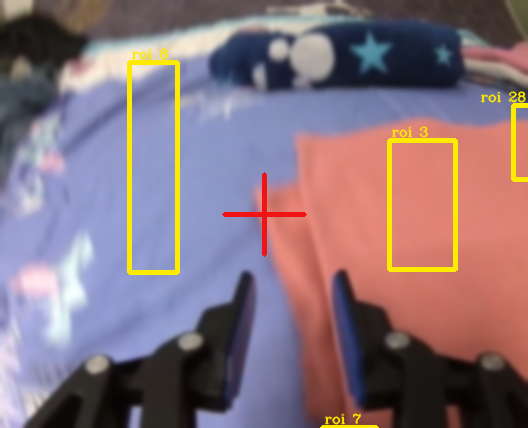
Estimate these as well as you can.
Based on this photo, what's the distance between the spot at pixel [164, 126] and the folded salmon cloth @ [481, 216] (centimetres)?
39.9
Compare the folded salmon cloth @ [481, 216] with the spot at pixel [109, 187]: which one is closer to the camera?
folded salmon cloth @ [481, 216]
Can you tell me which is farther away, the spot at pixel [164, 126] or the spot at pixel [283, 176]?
spot at pixel [164, 126]
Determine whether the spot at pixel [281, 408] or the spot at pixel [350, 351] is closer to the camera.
spot at pixel [350, 351]
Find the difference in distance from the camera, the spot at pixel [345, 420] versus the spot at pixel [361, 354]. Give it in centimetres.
5.0
